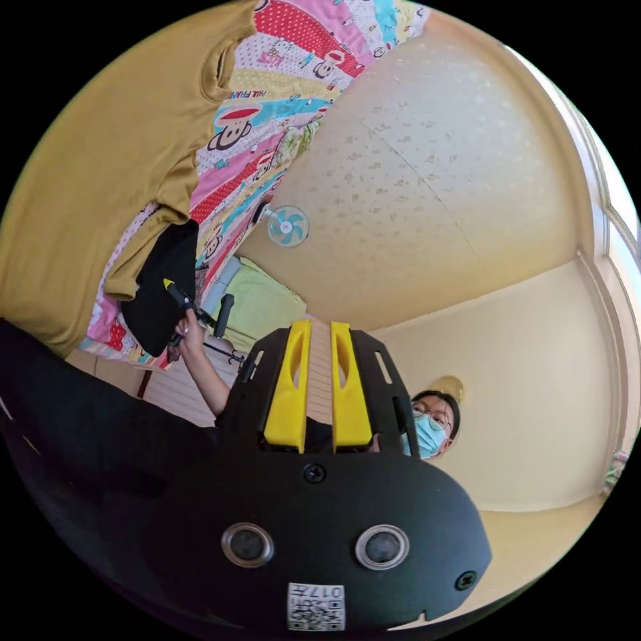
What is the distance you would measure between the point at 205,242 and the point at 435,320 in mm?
2590

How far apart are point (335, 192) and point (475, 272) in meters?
1.659

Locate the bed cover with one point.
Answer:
(301, 60)

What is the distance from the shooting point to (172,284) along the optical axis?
41.8 cm

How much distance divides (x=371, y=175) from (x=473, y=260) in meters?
1.298

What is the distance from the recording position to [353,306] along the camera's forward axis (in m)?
2.755

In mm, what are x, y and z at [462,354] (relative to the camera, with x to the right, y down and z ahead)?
(1578, 307, 1803)

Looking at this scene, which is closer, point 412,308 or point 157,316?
point 157,316

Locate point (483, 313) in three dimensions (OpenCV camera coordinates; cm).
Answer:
(182.3, -15.9, 169.4)

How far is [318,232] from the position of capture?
1.744m

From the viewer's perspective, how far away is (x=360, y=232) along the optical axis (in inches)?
65.20

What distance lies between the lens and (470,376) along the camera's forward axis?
1635 millimetres

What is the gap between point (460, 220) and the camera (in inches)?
48.27

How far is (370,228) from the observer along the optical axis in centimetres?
158.4

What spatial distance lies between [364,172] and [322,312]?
2168 mm

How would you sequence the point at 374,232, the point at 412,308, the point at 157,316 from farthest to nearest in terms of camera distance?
the point at 412,308
the point at 374,232
the point at 157,316

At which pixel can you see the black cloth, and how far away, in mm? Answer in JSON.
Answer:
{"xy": [160, 320], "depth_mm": 439}

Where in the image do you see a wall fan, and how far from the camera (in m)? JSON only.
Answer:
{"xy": [289, 226], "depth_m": 1.399}

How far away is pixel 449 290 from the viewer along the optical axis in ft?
6.376

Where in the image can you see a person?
(431, 420)
